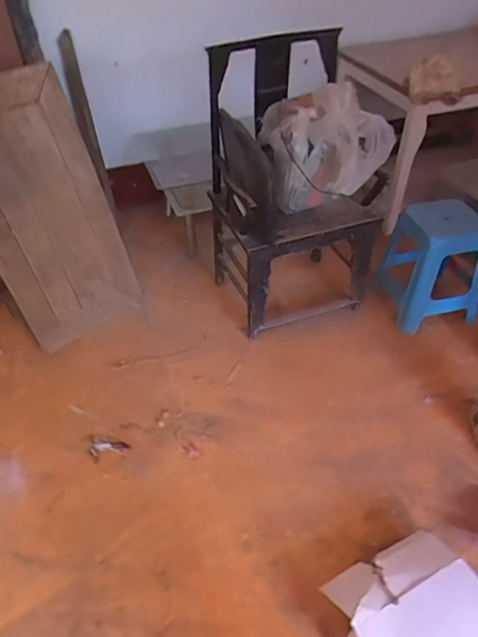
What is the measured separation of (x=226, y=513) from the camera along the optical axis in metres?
1.47

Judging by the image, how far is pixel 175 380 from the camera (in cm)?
185.6

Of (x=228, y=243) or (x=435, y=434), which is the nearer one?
(x=435, y=434)

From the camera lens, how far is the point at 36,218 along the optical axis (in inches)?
68.56

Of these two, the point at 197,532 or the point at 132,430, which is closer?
the point at 197,532

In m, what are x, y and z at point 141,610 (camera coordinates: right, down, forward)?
(-0.267, 0.802, 1.298)

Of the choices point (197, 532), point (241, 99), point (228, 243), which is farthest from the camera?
point (228, 243)

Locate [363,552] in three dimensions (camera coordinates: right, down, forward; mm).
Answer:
(369, 696, 1407)

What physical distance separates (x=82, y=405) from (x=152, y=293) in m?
0.61

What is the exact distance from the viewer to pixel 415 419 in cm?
173.8

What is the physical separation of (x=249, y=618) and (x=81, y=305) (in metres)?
1.27

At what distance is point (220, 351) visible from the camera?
1.94 meters

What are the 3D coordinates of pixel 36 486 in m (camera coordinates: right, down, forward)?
(-0.661, 0.551, 1.545)

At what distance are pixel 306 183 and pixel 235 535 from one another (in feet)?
3.85

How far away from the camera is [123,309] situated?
6.731 feet

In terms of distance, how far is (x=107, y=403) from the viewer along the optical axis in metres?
1.76

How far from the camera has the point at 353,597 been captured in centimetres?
120.6

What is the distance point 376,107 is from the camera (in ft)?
7.80

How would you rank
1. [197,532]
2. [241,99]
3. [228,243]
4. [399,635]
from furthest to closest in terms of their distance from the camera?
[228,243] > [241,99] > [197,532] > [399,635]

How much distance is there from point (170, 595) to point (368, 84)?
2.32 metres

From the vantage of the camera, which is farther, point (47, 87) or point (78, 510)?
point (47, 87)

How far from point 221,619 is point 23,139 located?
1.65 metres

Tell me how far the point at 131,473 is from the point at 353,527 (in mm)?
726
